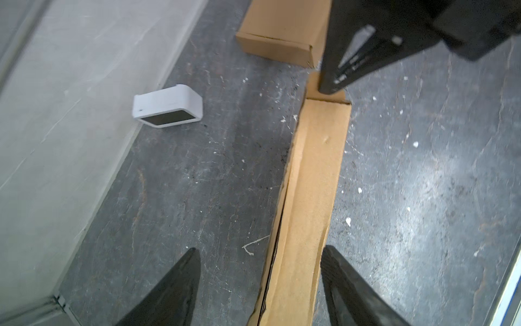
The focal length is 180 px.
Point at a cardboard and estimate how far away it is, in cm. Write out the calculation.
Position in the image: (285, 304)
Edges: (278, 198), (331, 211)
Size in pixels = √((331 − 278)² + (211 − 198)²) = 55 px
True size ≈ 5.0 cm
Depth = focal length × true size ÷ size in pixels = 180 × 5.0 ÷ 55 = 16.4 cm
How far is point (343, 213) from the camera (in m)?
0.311
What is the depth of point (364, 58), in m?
0.143
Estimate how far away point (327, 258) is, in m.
0.081
